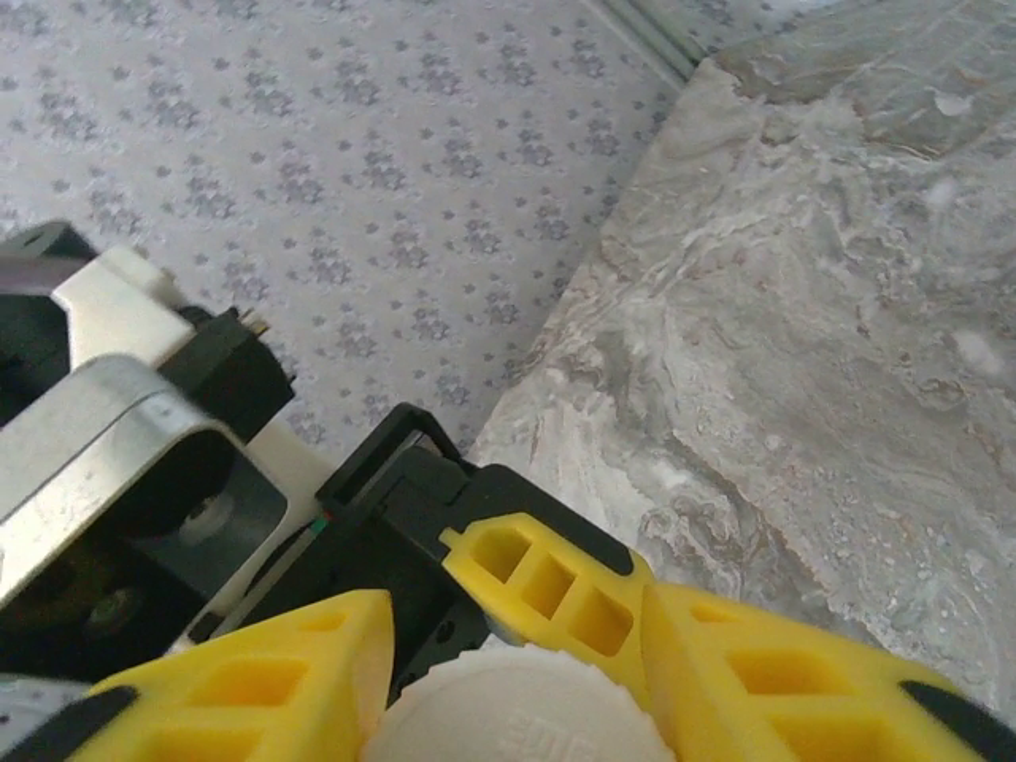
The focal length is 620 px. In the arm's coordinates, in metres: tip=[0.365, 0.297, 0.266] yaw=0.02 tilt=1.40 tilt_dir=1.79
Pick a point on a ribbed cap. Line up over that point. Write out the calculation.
Ribbed cap: pixel (477, 727)
Where the gripper would land: below the image
Offset right in the image ~ 0.004 m
Offset up in the image ~ -0.019 m, ignoring height (the point only appears above the landing spot because of the viewpoint)
Image right, in the arm's axes = (cos(yaw), sin(yaw)) = (cos(0.02), sin(0.02)) = (1.000, 0.020)
Image up, in the arm's axes = (-sin(yaw), cos(yaw)) = (-0.020, 1.000)
Move = offset right * image right + offset up * image up = 0.004 * (1.000, 0.020) + (-0.019) * (-0.020, 1.000) = (0.004, -0.019) m
Target = tip + move = (0.365, 0.297) + (0.004, -0.019) = (0.369, 0.278) m
Length of the move = sqrt(0.004**2 + (-0.019)**2) = 0.019 m
Lined up to begin with (within 0.02 m)? 0.019 < 0.02, so yes
